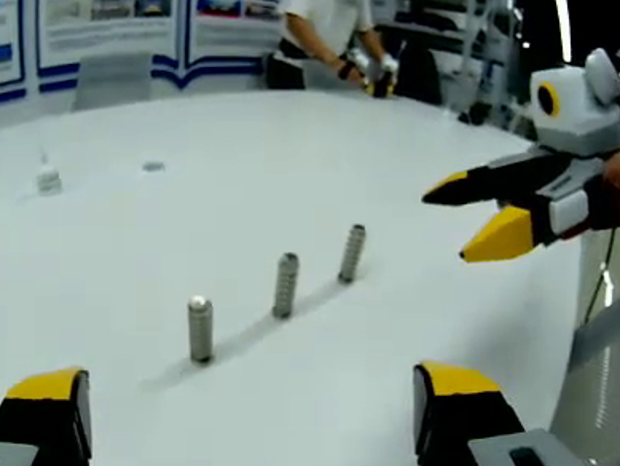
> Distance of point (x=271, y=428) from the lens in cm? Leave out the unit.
18.5
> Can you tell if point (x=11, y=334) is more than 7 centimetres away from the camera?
Yes
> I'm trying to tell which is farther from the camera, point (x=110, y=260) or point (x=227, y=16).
point (x=227, y=16)
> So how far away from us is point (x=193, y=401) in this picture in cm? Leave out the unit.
19.0
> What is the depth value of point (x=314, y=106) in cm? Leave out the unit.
108.3
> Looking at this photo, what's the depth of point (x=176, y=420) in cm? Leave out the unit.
17.5
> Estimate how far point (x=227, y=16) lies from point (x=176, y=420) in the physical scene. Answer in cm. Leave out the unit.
258.0
